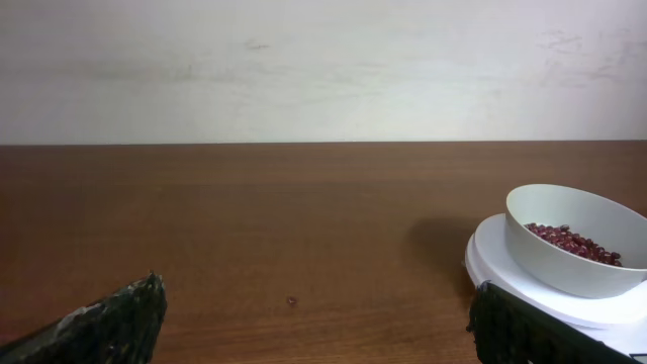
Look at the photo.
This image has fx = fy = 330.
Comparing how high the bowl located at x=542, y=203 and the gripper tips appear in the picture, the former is higher.
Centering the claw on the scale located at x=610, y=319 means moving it 22.5 centimetres to the right and 13.6 centimetres down.
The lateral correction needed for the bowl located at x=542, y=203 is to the right.
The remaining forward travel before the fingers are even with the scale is 11.1 centimetres.
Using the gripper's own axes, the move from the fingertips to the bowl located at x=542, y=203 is 22.7 centimetres to the right, 9.6 centimetres down and 22.4 centimetres forward.
